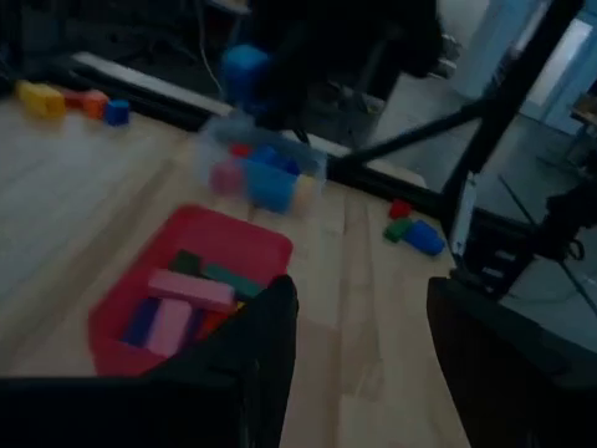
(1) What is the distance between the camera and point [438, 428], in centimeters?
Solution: That's 37.3 centimeters.
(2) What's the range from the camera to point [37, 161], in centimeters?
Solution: Roughly 51.6 centimeters from the viewpoint.
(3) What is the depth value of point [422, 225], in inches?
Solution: The camera is 24.9 inches from point [422, 225].
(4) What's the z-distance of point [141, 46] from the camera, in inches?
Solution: Close to 136.9 inches.
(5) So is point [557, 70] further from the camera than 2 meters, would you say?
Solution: Yes.
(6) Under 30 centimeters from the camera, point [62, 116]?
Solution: No.
